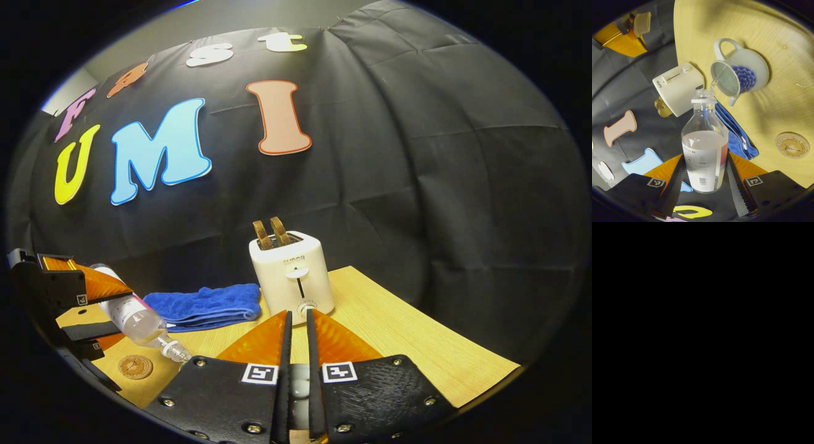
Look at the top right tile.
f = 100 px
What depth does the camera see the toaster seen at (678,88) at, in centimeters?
About 28.8 cm
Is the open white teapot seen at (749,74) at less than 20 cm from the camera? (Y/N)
Y
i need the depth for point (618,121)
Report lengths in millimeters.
About 397 mm
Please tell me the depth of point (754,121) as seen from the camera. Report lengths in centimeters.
About 25.2 cm
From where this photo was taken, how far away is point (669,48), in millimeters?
About 438 mm
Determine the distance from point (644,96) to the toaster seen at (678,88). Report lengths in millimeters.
About 261 mm
